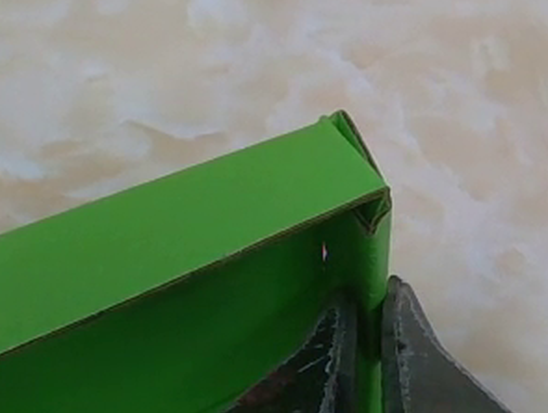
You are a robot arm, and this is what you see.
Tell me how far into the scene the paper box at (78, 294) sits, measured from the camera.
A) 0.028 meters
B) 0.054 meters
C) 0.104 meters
C

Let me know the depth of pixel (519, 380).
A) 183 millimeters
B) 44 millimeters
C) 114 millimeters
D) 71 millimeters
A

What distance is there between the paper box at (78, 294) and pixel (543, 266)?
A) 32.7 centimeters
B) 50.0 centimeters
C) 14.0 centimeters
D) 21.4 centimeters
C

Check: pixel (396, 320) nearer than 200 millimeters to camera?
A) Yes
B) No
A

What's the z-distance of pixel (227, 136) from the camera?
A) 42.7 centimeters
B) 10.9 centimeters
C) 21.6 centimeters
C

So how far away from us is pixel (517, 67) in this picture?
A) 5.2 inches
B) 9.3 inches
B

